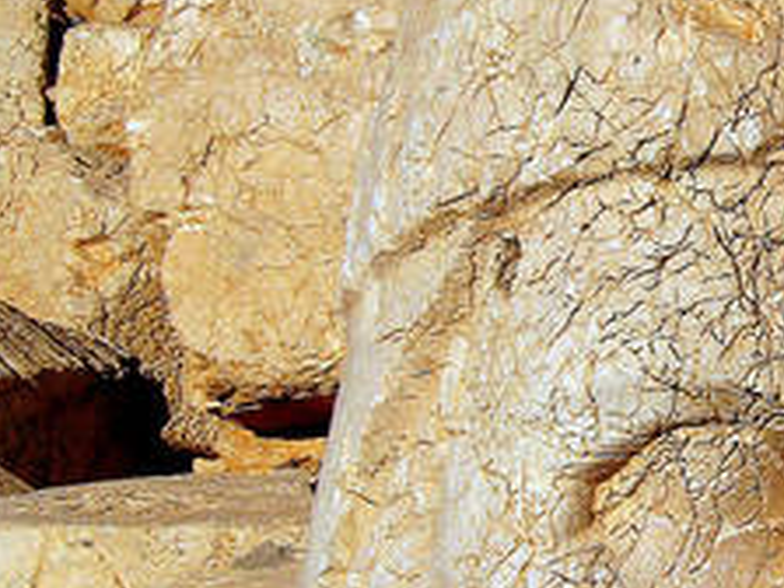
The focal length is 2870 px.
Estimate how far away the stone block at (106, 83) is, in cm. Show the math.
Edge pixels: (109, 25), (82, 152)
True size ≈ 28.4 cm
Size in the image = √((109 − 82)² + (152 − 25)²) = 130 px
Depth = focal length × true size ÷ size in the image = 2870 × 28.4 ÷ 130 = 627.0 cm
